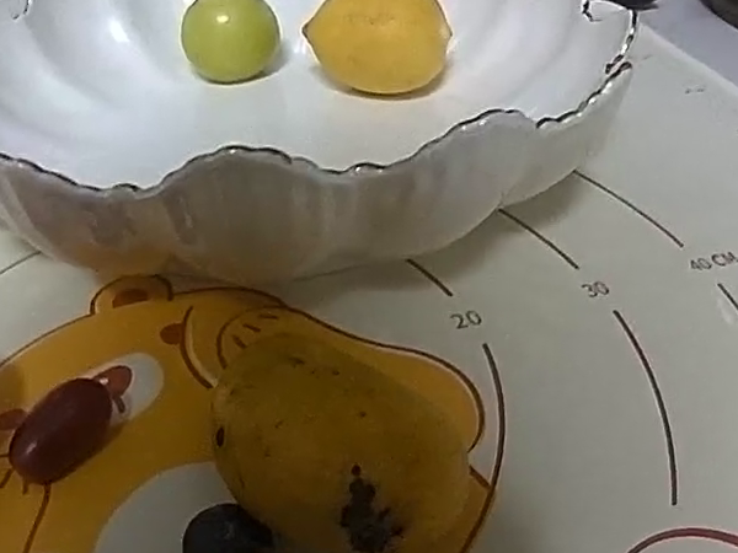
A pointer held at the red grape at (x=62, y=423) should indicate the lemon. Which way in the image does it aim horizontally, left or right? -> right
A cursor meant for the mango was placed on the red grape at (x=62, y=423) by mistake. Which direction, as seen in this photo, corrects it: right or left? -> right
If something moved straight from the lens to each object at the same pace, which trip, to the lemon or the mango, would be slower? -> the lemon
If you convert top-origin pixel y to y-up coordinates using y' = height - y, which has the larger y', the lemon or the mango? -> the lemon
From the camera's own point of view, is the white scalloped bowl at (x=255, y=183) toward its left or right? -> left
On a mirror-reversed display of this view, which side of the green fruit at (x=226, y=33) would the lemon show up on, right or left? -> left
